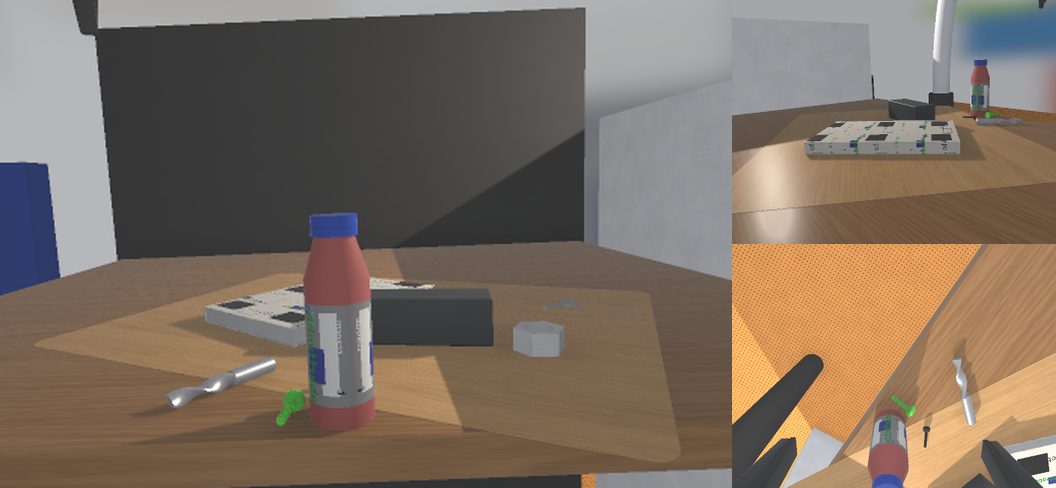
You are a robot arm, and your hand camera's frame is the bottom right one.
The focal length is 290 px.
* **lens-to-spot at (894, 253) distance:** 106.3 centimetres
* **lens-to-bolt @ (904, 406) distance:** 36.6 centimetres
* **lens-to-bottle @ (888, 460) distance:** 28.0 centimetres
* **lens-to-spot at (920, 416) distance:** 38.1 centimetres
